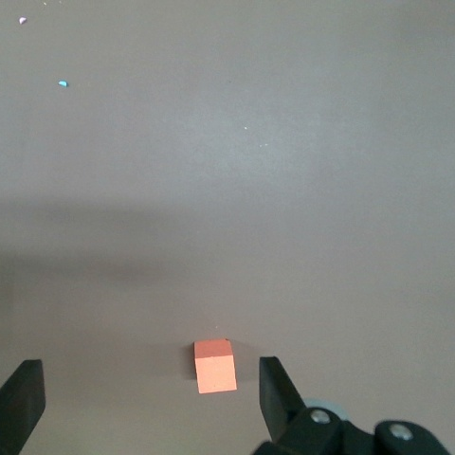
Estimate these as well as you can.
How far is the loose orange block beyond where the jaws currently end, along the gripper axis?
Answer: ~38.1 centimetres
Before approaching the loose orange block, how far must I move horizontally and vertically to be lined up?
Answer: 7.3 centimetres to the right, then 19.5 centimetres down
